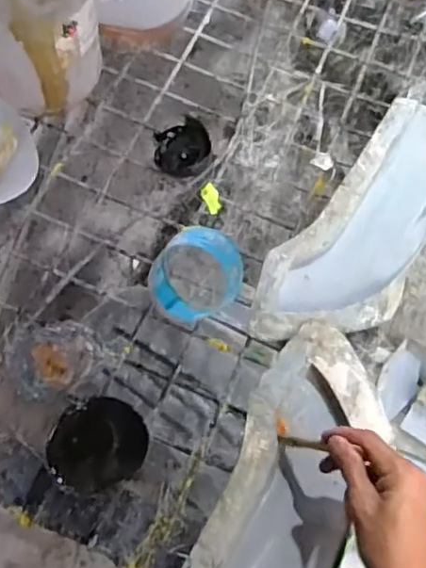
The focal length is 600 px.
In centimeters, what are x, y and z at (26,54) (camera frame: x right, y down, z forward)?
(-19.2, -23.8, 62.3)

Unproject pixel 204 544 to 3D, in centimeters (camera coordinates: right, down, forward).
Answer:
(-0.7, 22.4, 52.0)

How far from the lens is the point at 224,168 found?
732mm

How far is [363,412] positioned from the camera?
0.561 meters

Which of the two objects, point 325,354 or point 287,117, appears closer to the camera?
point 325,354

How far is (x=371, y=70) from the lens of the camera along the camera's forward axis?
80.2 centimetres

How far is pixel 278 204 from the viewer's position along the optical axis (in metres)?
0.722

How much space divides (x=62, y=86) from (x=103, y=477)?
0.437 m

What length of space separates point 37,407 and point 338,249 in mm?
355

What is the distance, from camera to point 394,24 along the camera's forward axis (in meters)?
0.820

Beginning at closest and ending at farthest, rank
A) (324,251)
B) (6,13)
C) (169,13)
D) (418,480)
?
(418,480) < (6,13) < (324,251) < (169,13)

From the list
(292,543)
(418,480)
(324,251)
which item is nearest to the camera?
(418,480)

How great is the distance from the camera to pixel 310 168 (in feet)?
2.409

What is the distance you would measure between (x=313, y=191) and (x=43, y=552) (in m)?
1.028

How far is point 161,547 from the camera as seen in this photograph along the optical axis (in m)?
0.533

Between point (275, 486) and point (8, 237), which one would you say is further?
point (8, 237)

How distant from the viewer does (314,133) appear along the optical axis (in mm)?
760

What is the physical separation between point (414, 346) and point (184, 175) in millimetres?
892

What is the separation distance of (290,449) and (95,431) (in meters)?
0.182

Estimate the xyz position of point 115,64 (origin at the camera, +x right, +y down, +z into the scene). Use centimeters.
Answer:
(-12.7, -28.7, 77.9)

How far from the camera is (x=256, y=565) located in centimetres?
52.3

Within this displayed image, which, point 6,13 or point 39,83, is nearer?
point 6,13
